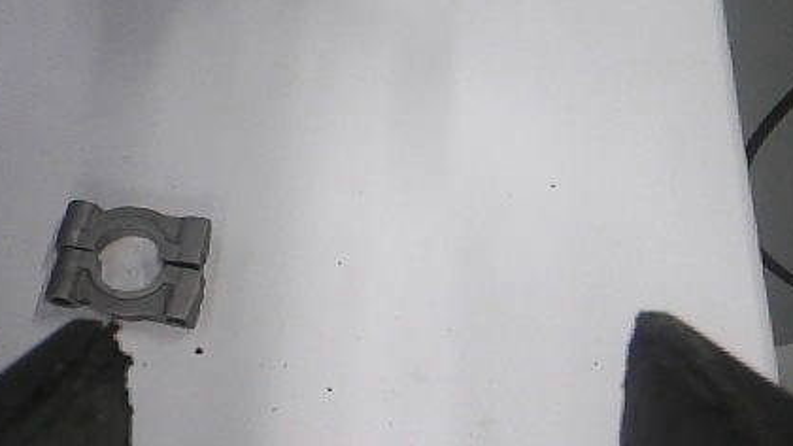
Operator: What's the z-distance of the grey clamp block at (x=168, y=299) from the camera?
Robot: It's about 32.7 cm away.
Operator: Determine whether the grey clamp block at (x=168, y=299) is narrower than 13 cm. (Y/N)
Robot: Y
